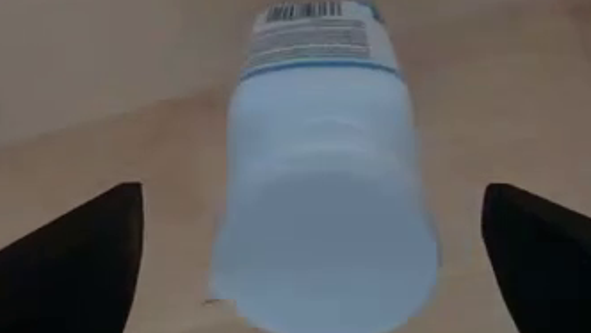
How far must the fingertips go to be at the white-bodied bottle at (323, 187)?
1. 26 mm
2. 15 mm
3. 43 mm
2
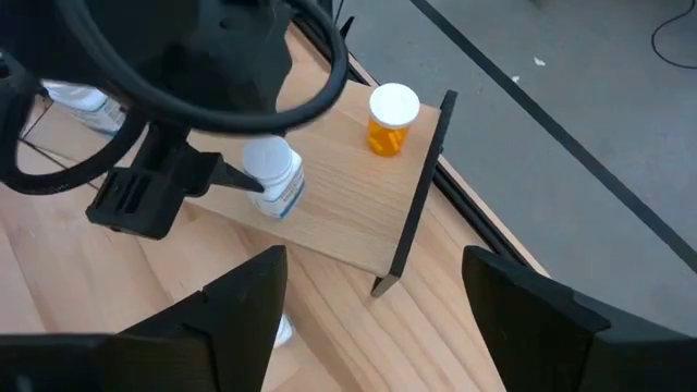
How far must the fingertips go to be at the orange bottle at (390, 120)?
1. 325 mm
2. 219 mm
2
